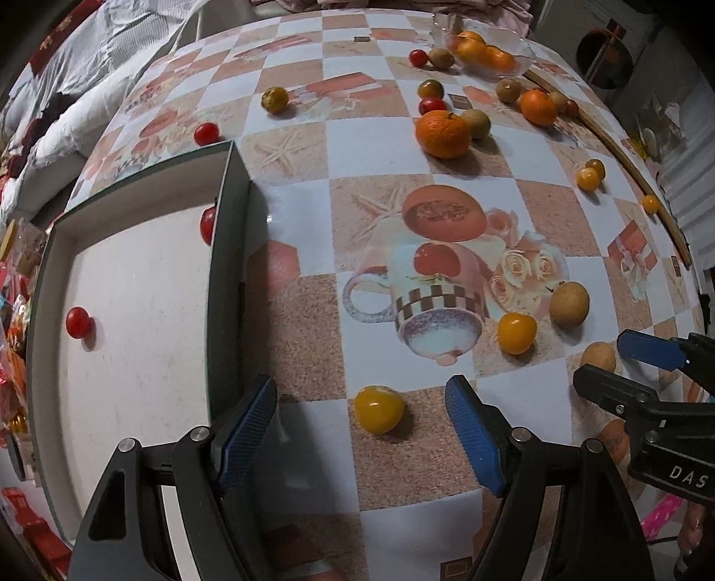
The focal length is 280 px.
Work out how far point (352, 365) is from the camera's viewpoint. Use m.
0.13

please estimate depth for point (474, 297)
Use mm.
140

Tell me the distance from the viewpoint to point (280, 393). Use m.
0.13

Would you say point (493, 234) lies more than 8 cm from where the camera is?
yes

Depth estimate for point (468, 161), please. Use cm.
16

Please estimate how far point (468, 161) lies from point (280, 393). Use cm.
19

